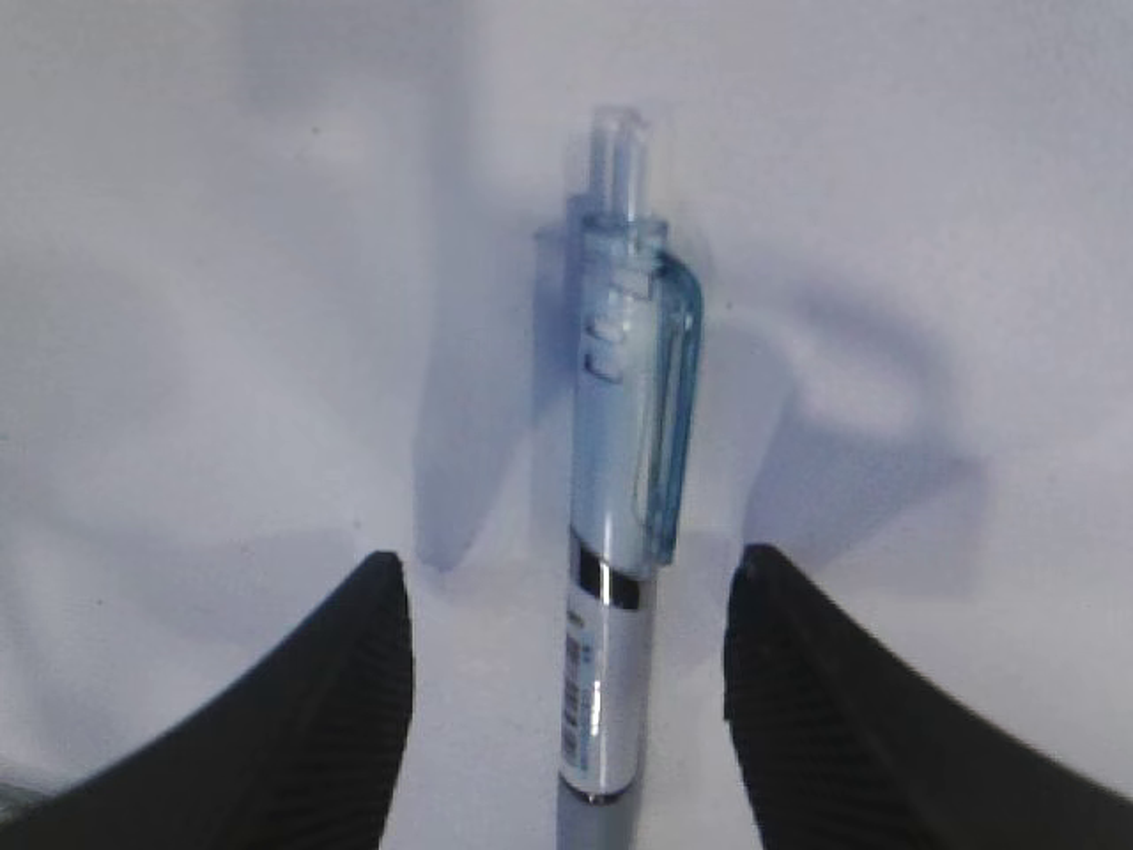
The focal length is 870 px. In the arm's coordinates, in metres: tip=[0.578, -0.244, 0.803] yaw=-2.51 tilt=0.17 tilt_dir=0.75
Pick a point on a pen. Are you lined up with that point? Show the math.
Pen: at (639, 328)
Spot straight below the gripper: (564, 564)
Error right in the picture ≈ 0.009 m
Error up in the picture ≈ 0.036 m
Picture right, in the arm's axes = (cos(yaw), sin(yaw)) = (cos(-2.51), sin(-2.51)) = (-0.807, -0.590)
Picture up, in the arm's axes = (-sin(yaw), cos(yaw)) = (0.590, -0.807)
Move = error right × picture right + error up × picture up = 0.009 × (-0.807, -0.590) + 0.036 × (0.590, -0.807) = (0.014, -0.034) m
Goal = tip + move = (0.578, -0.244) + (0.014, -0.034) = (0.592, -0.278) m
Length of the move = √(0.014² + (-0.034)²) = 0.037 m
Lined up (within 0.02 m)? 0.037 ≥ 0.02, so no
